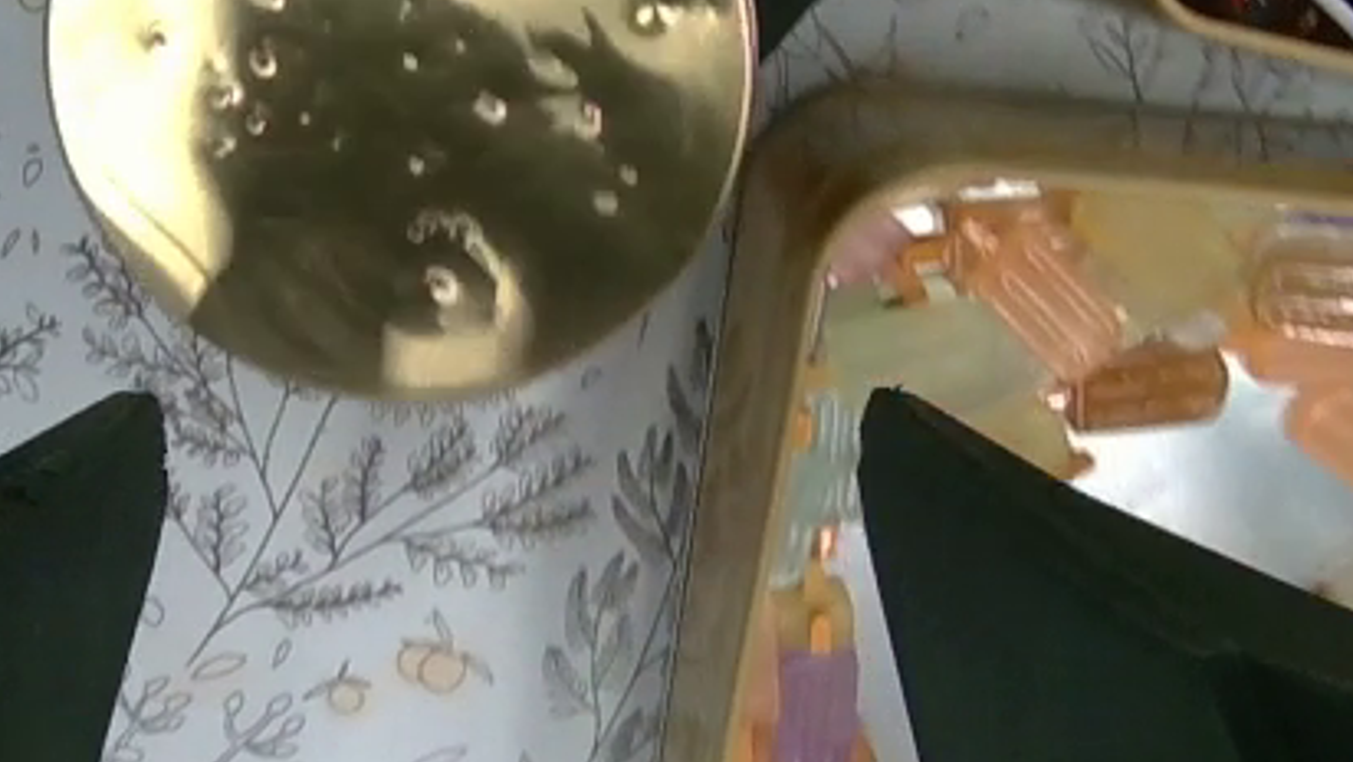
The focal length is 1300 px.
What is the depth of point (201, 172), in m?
0.152
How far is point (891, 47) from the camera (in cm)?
21.5
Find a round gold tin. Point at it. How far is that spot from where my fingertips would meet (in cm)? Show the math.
Where the fingertips would meet: pixel (511, 423), depth: about 14.9 cm
Round gold tin: pixel (402, 21), depth: about 14.6 cm
Forward = object depth - fingertip depth = 14.6 - 14.9 = -0.3 cm
Right of the fingertips: about -1.2 cm
Down from the fingertips: about -4.6 cm
Total distance = sqrt(forward^2 + right^2 + down^2) = sqrt((-0.3)^2 + (-1.2)^2 + (-4.6)^2) = 4.8 cm
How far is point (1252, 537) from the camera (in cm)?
23.6
